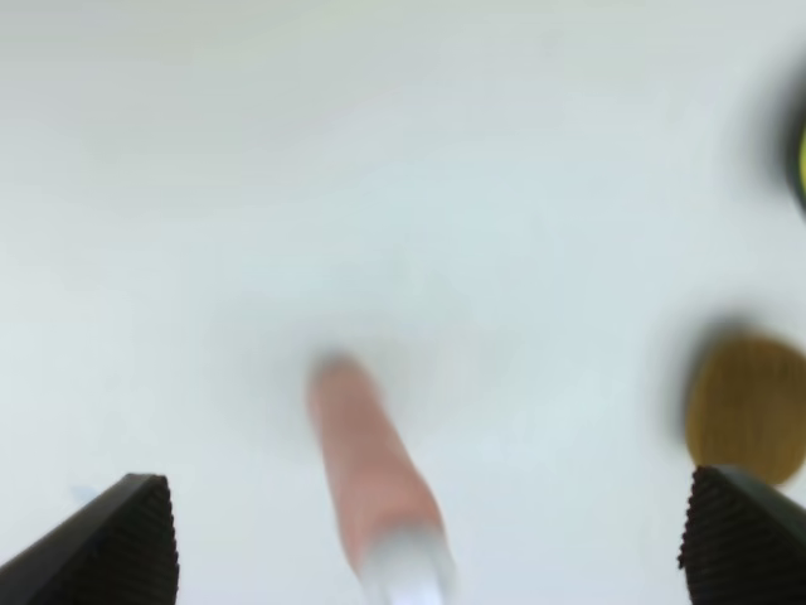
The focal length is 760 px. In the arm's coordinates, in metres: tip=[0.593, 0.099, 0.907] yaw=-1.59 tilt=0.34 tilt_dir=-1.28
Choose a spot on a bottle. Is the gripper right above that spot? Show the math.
Bottle: pixel (396, 555)
Spot straight below the gripper: (262, 256)
Error right in the image ≈ 0.015 m
Error up in the image ≈ -0.058 m
Image right, in the arm's axes = (cos(yaw), sin(yaw)) = (cos(-1.59), sin(-1.59)) = (-0.019, -1.000)
Image up, in the arm's axes = (-sin(yaw), cos(yaw)) = (1.000, -0.019)
Move = error right × image right + error up × image up = 0.015 × (-0.019, -1.000) + (-0.058) × (1.000, -0.019) = (-0.058, -0.014) m
Goal = tip + move = (0.593, 0.099) + (-0.058, -0.014) = (0.535, 0.085) m
Distance to move = √((-0.058)² + (-0.014)²) = 0.060 m
Lined up (within 0.02 m)? 0.060 ≥ 0.02, so no
